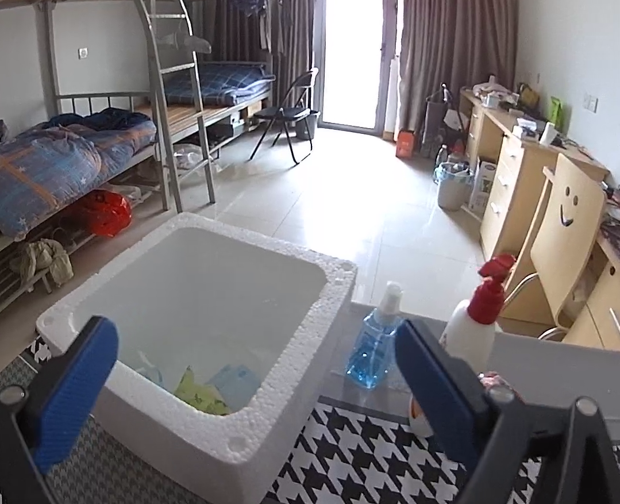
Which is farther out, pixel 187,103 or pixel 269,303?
Pixel 187,103.
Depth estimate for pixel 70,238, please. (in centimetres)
148 cm.
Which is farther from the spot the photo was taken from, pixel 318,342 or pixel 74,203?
Pixel 74,203.
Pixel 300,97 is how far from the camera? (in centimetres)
293 cm.
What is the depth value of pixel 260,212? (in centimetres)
216 cm.
